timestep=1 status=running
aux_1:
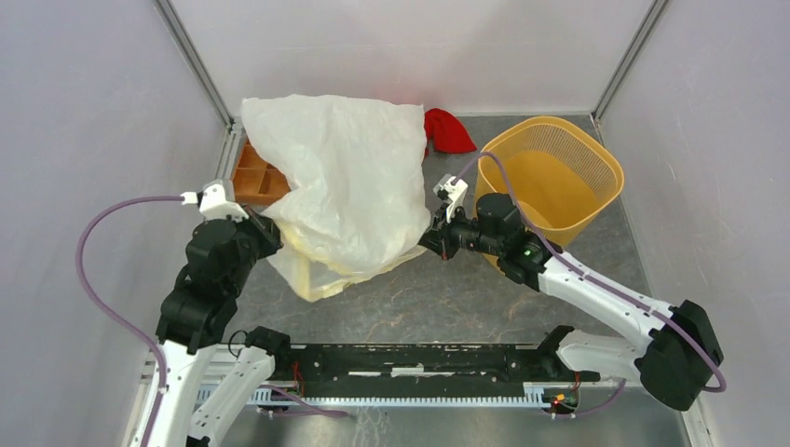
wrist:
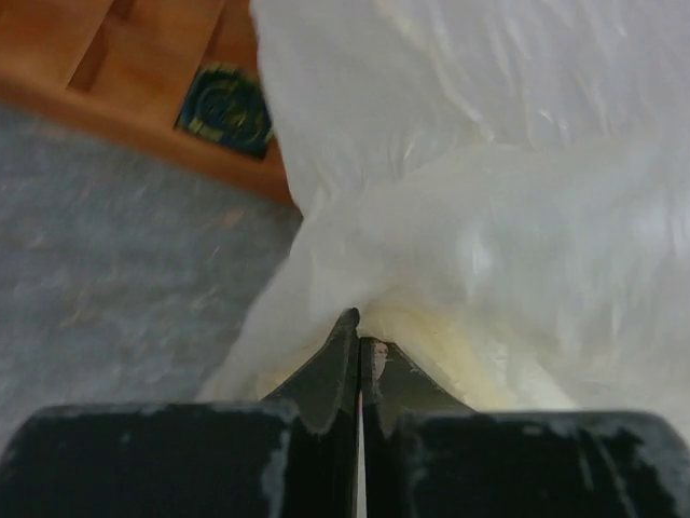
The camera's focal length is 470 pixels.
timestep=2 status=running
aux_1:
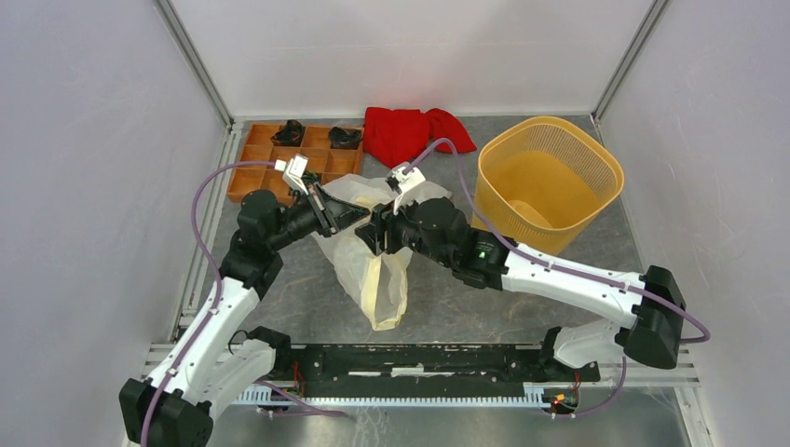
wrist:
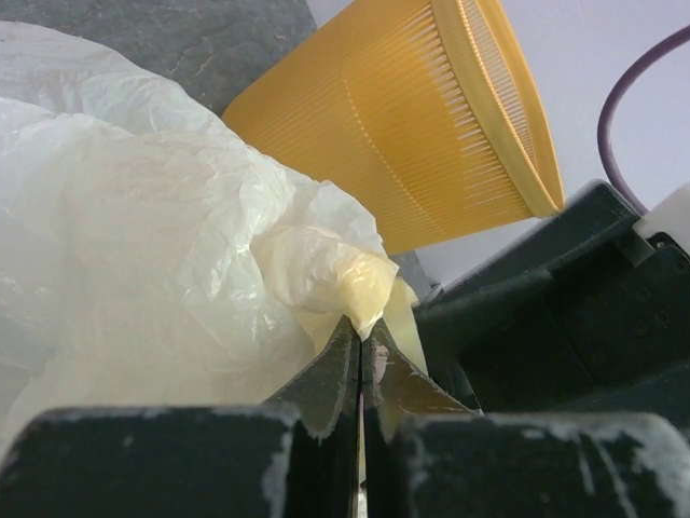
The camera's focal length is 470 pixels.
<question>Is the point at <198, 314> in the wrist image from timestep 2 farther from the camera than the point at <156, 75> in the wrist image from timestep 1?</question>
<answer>no</answer>
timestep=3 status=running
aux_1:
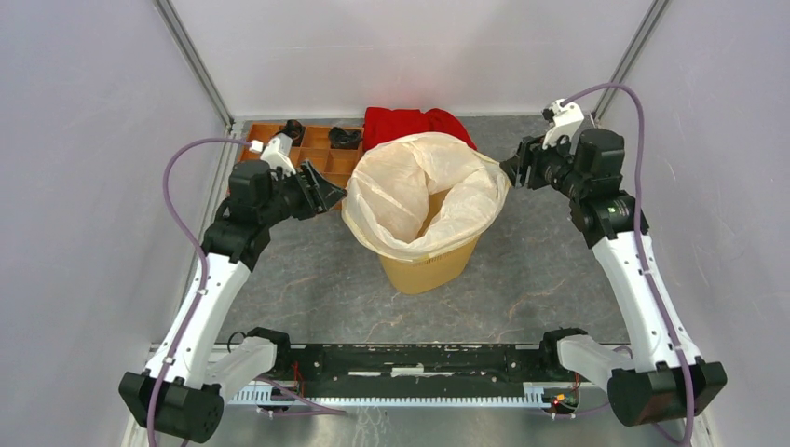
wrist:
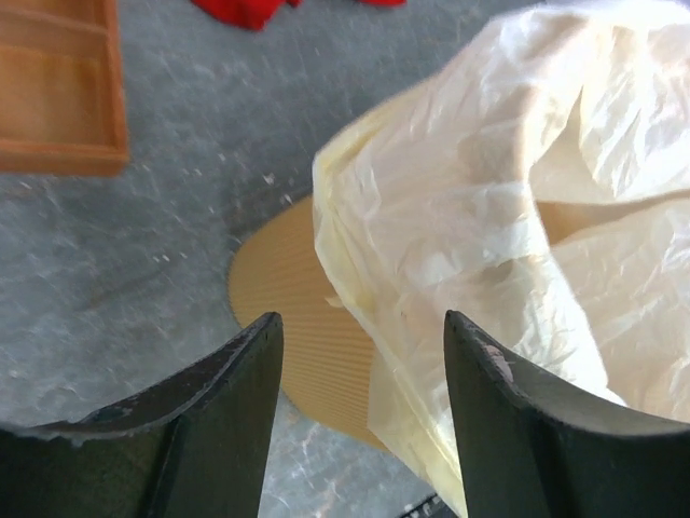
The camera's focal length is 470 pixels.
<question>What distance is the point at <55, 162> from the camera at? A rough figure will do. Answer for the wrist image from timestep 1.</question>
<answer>40 centimetres</answer>
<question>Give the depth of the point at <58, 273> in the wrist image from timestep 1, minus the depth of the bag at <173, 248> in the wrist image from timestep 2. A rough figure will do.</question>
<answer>21 centimetres</answer>
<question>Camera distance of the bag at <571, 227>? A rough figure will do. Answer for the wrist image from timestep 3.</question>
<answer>31 centimetres</answer>
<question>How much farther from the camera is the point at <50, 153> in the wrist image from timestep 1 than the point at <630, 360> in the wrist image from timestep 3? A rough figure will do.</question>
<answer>14 centimetres</answer>
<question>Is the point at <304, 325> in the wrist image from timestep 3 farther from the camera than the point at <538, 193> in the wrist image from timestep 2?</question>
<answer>no</answer>
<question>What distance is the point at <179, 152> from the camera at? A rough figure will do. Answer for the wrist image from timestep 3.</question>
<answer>39 centimetres</answer>
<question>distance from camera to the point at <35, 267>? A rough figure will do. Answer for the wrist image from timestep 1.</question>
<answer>37 centimetres</answer>
